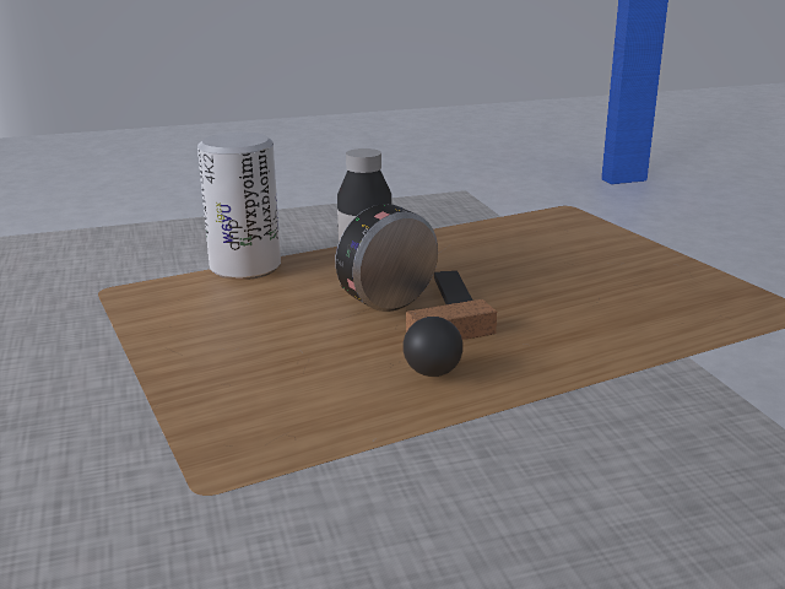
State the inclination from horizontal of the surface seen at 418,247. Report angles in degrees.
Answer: 90
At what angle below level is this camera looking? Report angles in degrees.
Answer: 24
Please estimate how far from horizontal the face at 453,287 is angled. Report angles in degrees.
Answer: 0
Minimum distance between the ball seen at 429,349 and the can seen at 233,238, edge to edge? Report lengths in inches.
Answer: 8.2
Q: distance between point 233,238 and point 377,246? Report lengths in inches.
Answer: 6.0
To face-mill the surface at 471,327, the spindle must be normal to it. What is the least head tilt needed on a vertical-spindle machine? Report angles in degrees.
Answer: 90
